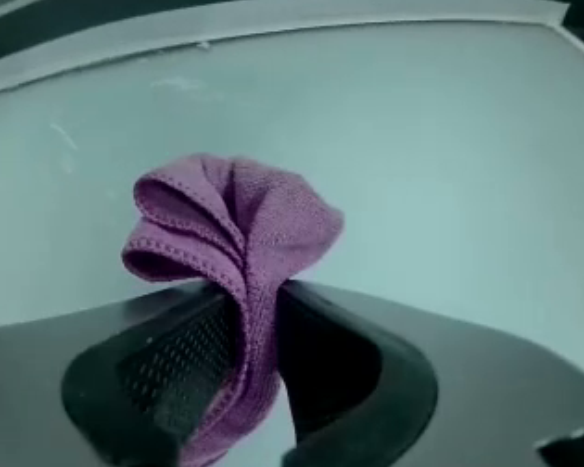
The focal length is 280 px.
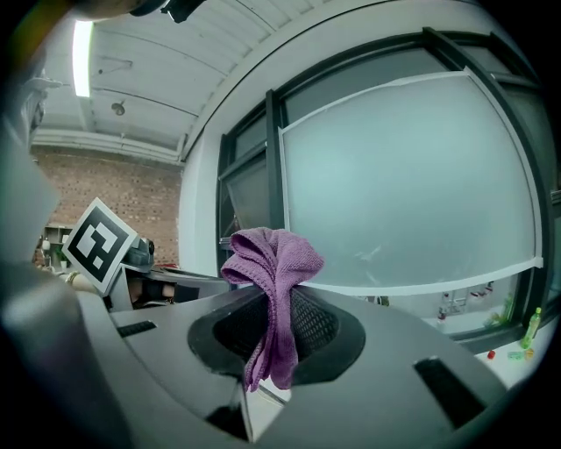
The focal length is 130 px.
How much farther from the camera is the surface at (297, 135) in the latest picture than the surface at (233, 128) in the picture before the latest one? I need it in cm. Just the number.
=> 70.2
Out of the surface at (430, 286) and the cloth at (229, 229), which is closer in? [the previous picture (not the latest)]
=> cloth at (229, 229)
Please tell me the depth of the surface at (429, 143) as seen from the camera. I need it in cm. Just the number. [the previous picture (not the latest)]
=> 23.8
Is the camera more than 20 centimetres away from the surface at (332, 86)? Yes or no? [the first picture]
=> yes
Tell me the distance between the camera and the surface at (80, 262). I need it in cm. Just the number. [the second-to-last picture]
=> 18.5
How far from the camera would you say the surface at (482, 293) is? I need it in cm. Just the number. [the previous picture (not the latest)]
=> 18.6
